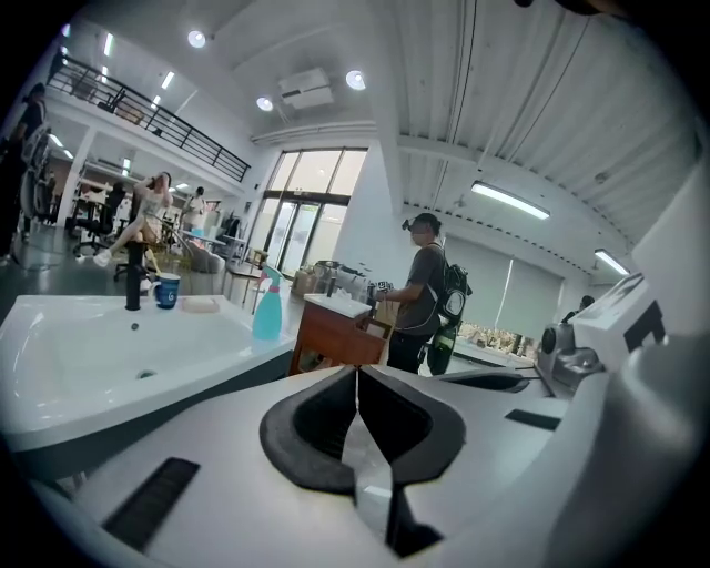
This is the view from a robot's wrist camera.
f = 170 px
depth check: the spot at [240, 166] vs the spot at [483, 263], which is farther the spot at [240, 166]
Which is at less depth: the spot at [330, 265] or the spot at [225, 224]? the spot at [330, 265]
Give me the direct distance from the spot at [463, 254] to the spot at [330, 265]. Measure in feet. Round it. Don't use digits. ten feet
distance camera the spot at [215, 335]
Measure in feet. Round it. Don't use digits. one foot
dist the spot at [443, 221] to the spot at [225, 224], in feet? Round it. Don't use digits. nineteen feet
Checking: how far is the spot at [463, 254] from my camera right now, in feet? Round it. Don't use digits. eleven feet
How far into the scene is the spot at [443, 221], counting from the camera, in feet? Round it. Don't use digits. eleven feet
